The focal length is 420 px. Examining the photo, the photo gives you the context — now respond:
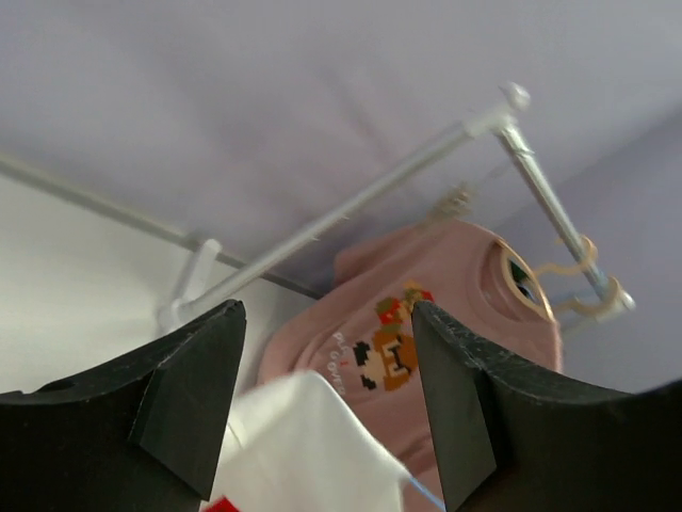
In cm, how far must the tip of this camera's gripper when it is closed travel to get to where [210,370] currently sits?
4.9

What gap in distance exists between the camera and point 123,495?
73mm

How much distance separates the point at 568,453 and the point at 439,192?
2.692 feet

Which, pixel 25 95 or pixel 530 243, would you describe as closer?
pixel 25 95

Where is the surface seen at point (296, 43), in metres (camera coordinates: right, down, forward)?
(-0.060, -0.276, 0.523)

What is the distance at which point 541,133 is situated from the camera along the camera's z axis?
782 millimetres

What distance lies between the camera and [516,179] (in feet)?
2.883

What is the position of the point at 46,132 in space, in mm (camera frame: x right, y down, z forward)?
(-376, -163, 520)

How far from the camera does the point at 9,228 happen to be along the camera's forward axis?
1.561ft

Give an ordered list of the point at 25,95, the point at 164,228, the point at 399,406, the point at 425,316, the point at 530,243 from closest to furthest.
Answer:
the point at 425,316 < the point at 25,95 < the point at 399,406 < the point at 164,228 < the point at 530,243

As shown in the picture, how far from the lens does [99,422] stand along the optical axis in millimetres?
63

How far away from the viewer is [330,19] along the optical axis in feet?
1.678

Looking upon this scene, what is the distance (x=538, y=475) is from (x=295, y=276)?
88.4 centimetres

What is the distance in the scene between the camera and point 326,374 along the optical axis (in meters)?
0.681

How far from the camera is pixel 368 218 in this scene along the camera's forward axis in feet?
2.772

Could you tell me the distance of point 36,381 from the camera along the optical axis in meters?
0.412

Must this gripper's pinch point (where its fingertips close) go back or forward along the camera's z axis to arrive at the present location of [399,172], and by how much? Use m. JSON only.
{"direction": "forward", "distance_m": 0.305}

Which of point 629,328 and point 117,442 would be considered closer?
point 117,442

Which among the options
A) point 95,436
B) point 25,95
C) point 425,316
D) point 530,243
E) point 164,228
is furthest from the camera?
point 530,243

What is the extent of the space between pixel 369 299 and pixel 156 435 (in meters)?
0.660

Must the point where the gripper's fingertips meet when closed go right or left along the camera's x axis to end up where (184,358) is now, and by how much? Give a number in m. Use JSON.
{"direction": "left", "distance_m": 0.031}

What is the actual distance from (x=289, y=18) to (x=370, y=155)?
0.868 ft

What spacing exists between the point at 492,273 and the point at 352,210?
0.286m

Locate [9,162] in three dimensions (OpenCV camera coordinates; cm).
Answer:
(-42.9, -12.7, 52.9)

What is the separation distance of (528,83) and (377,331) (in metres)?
0.476

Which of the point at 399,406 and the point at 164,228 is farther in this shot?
the point at 164,228

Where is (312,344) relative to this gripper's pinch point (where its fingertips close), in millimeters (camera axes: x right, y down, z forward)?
(-47, 123, 562)
